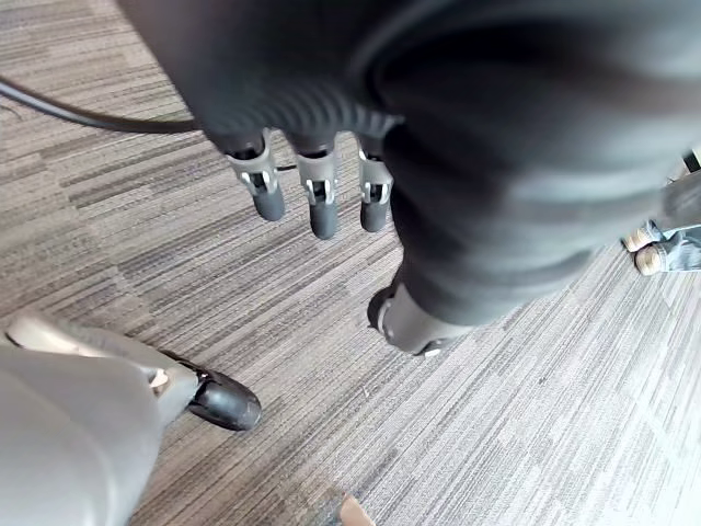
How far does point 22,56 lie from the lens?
493mm

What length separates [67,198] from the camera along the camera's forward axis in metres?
0.48

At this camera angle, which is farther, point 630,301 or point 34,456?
point 630,301

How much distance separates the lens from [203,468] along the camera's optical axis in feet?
1.59

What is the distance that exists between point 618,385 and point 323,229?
1.19 metres

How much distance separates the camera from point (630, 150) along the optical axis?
4.4cm

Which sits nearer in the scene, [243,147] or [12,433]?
[243,147]

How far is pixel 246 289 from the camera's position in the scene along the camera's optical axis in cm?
57.1

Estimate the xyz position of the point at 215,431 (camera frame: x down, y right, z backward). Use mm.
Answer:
(239, -219, -503)

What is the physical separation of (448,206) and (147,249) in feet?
1.91

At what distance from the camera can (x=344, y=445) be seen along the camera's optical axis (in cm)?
58.6

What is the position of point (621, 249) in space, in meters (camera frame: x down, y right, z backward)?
(-0.088, 0.947, -1.199)

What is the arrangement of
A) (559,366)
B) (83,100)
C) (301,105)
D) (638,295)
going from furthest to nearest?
(638,295) > (559,366) > (83,100) > (301,105)

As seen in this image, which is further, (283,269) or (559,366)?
(559,366)

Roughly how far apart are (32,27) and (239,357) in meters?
0.62

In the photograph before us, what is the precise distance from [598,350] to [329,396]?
2.856 feet

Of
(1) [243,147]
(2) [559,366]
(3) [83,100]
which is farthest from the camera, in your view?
(2) [559,366]

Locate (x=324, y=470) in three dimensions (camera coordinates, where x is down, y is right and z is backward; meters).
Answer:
(0.333, -0.059, -0.561)

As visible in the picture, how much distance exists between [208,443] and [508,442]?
2.077 ft

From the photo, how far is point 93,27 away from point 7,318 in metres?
0.49

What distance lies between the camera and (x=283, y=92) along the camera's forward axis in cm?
5.9

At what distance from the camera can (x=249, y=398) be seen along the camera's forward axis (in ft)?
1.71

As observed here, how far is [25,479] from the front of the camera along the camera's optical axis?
15.7cm
